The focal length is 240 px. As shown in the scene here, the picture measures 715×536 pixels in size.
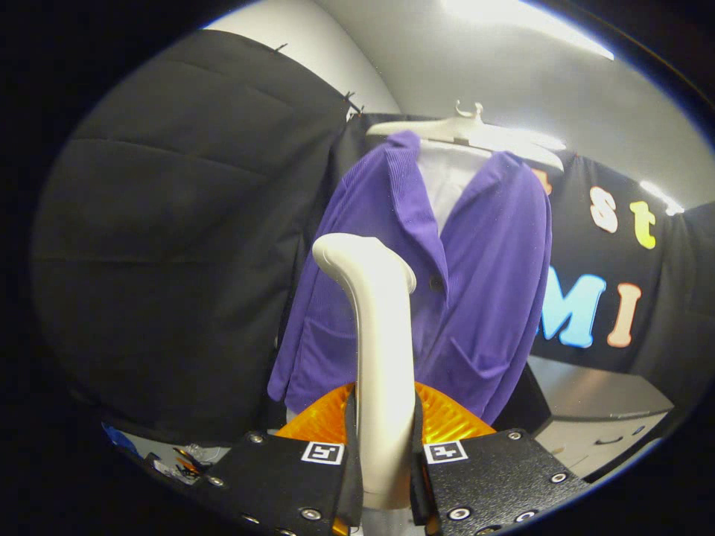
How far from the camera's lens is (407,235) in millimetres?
324

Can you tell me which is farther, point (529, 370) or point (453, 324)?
point (529, 370)

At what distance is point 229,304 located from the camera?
0.763m

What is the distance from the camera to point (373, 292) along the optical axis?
0.444ft

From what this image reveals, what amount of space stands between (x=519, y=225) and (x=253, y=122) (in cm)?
90.3

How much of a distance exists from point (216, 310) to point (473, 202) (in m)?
0.826

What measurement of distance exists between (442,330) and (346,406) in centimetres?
22.6

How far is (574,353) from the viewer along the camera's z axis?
590 mm

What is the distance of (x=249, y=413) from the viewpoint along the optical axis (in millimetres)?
792

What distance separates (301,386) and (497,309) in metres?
0.338

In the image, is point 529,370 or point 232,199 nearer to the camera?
point 529,370

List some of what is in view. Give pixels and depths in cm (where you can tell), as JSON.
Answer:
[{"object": "pale steamer handle", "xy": [380, 350], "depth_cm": 11.6}, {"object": "purple jacket", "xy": [471, 283], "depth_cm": 29.6}, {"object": "hanger", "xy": [468, 129]}]

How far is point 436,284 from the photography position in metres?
0.307

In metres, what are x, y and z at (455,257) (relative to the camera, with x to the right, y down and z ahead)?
(0.133, -0.018, 0.313)

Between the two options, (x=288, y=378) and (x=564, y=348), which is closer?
(x=288, y=378)

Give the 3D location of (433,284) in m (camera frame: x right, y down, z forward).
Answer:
(0.100, 0.025, 0.309)

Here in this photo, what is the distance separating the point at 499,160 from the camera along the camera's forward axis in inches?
12.08

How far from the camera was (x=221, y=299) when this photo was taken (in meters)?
0.747
